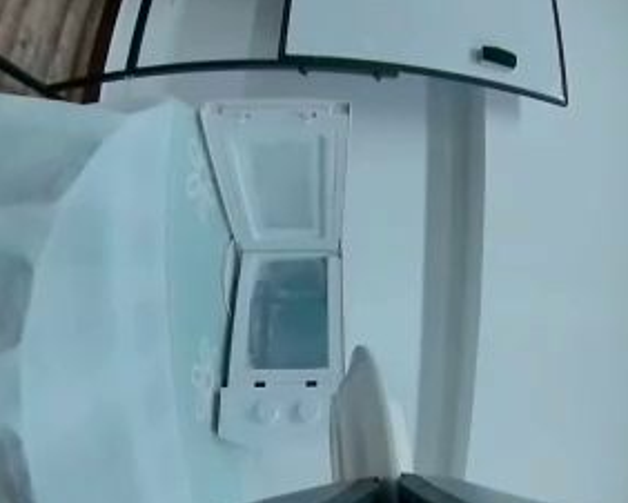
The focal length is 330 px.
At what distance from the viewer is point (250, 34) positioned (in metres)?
1.26

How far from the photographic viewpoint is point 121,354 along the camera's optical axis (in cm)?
34.9

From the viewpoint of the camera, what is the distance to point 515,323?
101.0cm

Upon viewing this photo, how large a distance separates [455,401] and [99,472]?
1219 millimetres

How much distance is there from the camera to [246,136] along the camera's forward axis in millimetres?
603

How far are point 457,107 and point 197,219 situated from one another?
3.509 feet

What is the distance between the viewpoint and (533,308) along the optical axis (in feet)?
3.32

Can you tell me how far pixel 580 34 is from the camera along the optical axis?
1067mm

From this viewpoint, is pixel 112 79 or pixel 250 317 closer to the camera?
pixel 250 317

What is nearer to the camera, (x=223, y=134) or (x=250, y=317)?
(x=223, y=134)

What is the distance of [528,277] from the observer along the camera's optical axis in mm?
1019

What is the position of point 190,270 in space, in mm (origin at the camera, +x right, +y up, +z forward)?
(-207, -28, 568)

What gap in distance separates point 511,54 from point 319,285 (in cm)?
91.7

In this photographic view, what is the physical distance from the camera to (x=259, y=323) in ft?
2.54

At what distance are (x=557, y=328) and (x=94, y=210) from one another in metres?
1.34

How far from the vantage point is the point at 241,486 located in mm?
710

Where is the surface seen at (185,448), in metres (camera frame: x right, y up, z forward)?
(-0.213, -0.297, 0.469)

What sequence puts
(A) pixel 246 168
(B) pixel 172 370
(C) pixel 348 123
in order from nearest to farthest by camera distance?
1. (B) pixel 172 370
2. (C) pixel 348 123
3. (A) pixel 246 168

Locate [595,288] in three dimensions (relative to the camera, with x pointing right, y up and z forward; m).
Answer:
(1.074, -0.104, 1.009)

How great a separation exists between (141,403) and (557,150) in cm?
140.7

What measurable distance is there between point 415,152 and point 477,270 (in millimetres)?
488

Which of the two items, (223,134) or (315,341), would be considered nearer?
(223,134)

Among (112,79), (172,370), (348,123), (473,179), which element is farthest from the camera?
(473,179)
